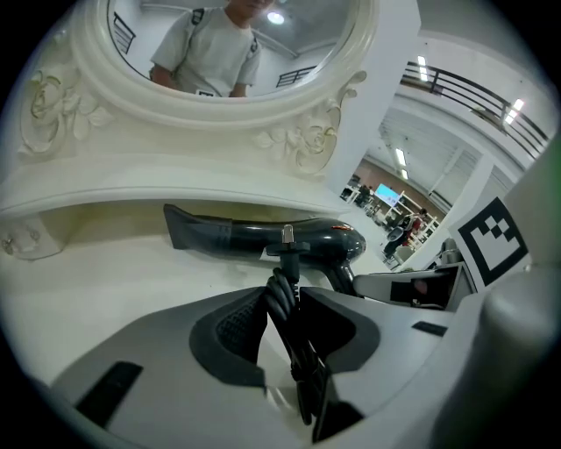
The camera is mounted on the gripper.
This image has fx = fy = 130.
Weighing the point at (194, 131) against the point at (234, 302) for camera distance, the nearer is the point at (234, 302).
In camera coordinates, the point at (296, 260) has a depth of 11cm.
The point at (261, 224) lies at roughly 15cm from the camera.
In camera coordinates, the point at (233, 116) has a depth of 16cm.
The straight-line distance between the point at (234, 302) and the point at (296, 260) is 6cm.
